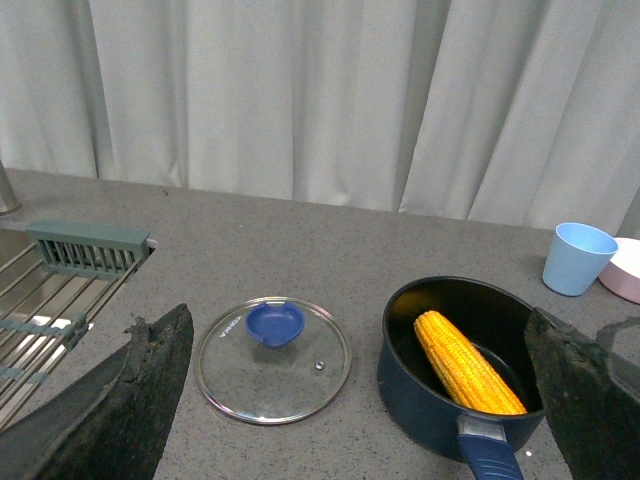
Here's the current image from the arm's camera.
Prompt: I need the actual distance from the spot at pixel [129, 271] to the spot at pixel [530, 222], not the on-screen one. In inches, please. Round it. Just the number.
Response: 27

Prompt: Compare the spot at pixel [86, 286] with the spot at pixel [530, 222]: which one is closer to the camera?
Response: spot at pixel [86, 286]

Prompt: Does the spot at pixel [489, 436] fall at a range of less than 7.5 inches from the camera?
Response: no

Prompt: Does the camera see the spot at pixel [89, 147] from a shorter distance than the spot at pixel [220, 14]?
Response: no

